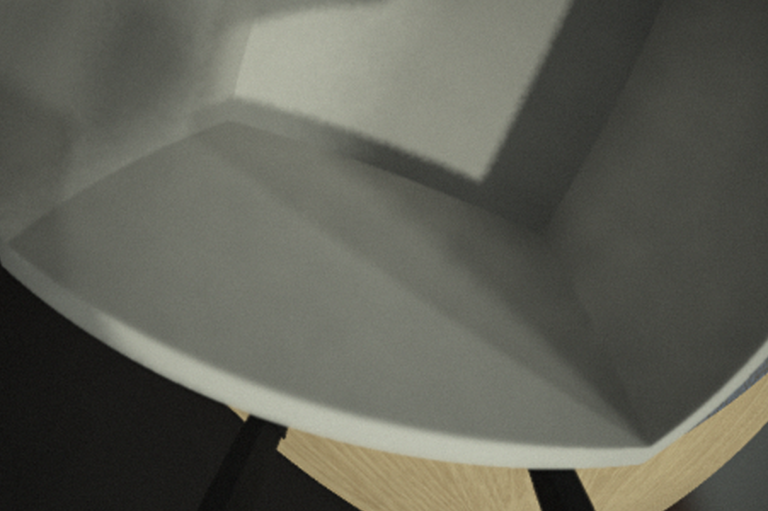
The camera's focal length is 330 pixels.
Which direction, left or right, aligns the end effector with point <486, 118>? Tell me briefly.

Right, as far as I can tell.

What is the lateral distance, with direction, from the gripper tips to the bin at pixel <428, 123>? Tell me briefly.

About 9 mm to the right, I think.

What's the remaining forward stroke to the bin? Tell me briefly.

Approximately 14 mm.

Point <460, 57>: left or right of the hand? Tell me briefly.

From what I can see, right.

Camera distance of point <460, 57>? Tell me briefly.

Around 70 mm.

